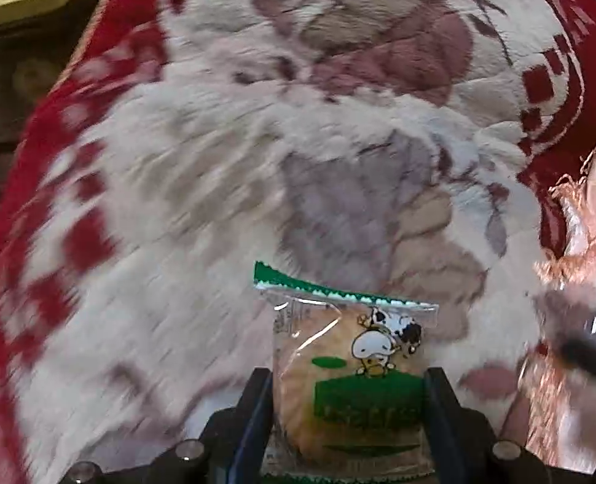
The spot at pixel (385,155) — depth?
approximately 21.0cm

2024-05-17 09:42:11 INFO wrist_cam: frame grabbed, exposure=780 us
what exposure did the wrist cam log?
780 us

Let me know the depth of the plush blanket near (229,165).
approximately 18.7cm

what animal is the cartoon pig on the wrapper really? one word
Cow

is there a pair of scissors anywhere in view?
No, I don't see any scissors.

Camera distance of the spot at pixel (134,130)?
approximately 18.9cm

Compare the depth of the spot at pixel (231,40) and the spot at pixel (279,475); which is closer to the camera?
the spot at pixel (279,475)

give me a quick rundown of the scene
A small clear packet with green trim and a round, tan biscuit-like item inside is between the dark gripper fingers. Under it is a soft cream fabric with a faded floral pattern and red edges. Some shiny peach-pink fabric shows at the right.

